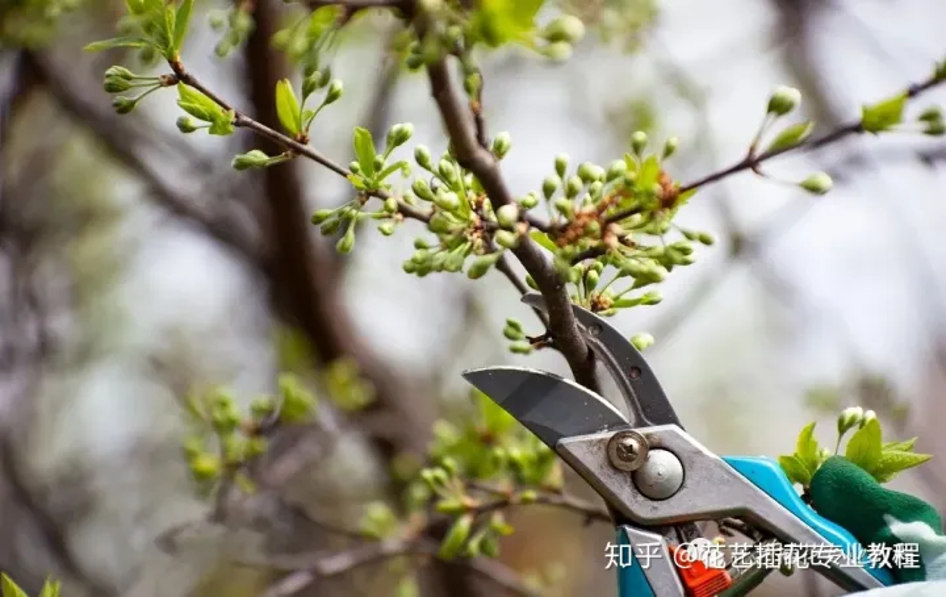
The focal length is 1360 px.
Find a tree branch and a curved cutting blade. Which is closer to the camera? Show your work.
Tree branch: at (527, 245), depth ≈ 37.2 cm
Curved cutting blade: at (547, 403), depth ≈ 42.9 cm
Comparison: 37.2 < 42.9
Closer: tree branch
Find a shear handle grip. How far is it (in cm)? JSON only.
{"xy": [803, 510], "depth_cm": 42.6}
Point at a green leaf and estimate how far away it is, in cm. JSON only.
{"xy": [116, 44], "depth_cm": 40.3}
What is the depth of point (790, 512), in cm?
42.5
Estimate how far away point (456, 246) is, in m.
0.379
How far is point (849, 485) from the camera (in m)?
0.424
